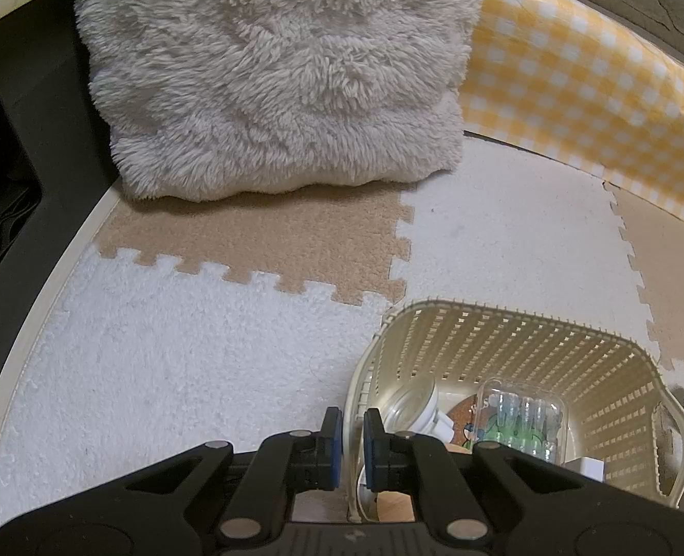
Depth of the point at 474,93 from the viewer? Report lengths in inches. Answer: ~16.3 in
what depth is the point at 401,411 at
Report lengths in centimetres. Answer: ~22.9 cm
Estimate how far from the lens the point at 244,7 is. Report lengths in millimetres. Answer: ~217 mm
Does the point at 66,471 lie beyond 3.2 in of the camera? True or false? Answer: True
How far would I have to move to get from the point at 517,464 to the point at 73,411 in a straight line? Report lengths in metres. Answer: ~0.296 m
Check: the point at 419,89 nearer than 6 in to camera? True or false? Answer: False
